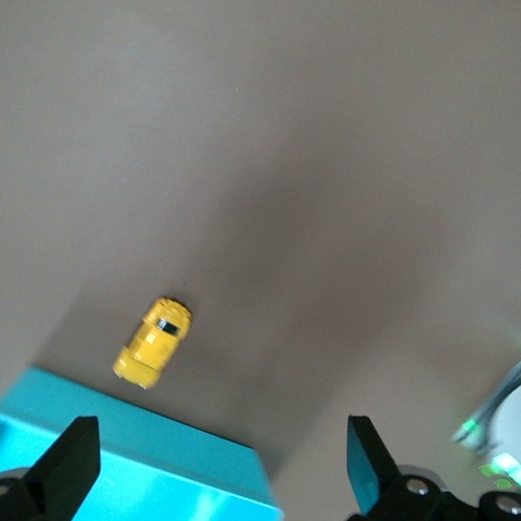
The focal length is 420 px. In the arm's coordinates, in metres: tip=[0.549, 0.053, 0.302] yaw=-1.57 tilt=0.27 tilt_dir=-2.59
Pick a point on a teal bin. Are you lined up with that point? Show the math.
Teal bin: pixel (168, 471)
Where the gripper would land: (199, 235)
Gap right in the picture: about -0.046 m
Gap up in the picture: about -0.216 m
Picture right, in the arm's axes = (cos(yaw), sin(yaw)) = (cos(-1.57), sin(-1.57)) = (0.001, -1.000)
Picture up, in the arm's axes = (-sin(yaw), cos(yaw)) = (1.000, 0.001)
Move = gap right * picture right + gap up * picture up = -0.046 * (0.001, -1.000) + (-0.216) * (1.000, 0.001) = (-0.216, 0.046) m
Target = tip + move = (0.549, 0.053) + (-0.216, 0.046) = (0.333, 0.099) m
Length of the move = sqrt((-0.216)^2 + 0.046^2) = 0.221 m
Lined up (within 0.02 m)? 0.221 >= 0.02, so no
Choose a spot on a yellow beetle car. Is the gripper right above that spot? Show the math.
Yellow beetle car: pixel (142, 358)
Where the gripper would land: (199, 235)
Gap right in the picture: about -0.068 m
Gap up in the picture: about -0.122 m
Picture right, in the arm's axes = (cos(yaw), sin(yaw)) = (cos(-1.57), sin(-1.57)) = (0.001, -1.000)
Picture up, in the arm's axes = (-sin(yaw), cos(yaw)) = (1.000, 0.001)
Move = gap right * picture right + gap up * picture up = -0.068 * (0.001, -1.000) + (-0.122) * (1.000, 0.001) = (-0.122, 0.068) m
Target = tip + move = (0.549, 0.053) + (-0.122, 0.068) = (0.427, 0.121) m
Length of the move = sqrt((-0.122)^2 + 0.068^2) = 0.140 m
Lined up (within 0.02 m)? 0.140 >= 0.02, so no
